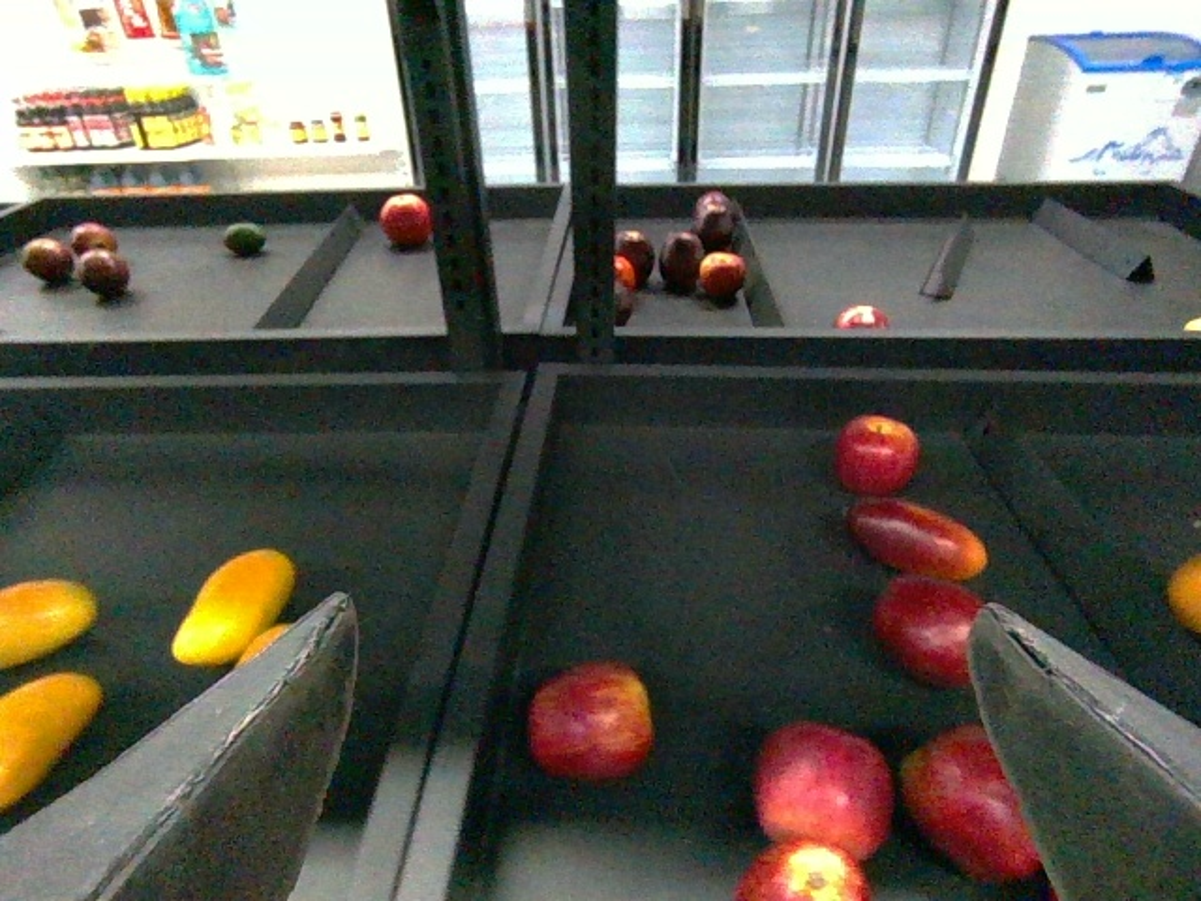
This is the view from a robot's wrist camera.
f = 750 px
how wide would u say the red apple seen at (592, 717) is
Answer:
Around 8.3 centimeters, I'd say.
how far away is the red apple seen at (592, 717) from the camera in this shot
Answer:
Approximately 48.9 centimeters.
